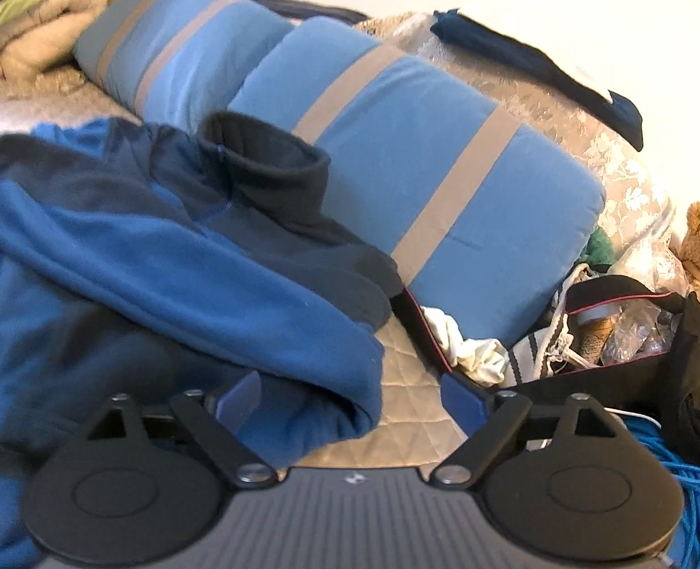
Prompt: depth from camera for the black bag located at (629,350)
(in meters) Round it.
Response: 0.29 meters

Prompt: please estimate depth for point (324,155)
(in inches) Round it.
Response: 16 inches

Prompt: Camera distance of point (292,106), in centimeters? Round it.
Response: 46 centimeters

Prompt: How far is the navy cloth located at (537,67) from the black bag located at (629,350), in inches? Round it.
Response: 18 inches

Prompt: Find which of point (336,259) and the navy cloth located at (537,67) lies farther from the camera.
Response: the navy cloth located at (537,67)

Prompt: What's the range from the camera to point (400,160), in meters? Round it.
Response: 0.42 meters

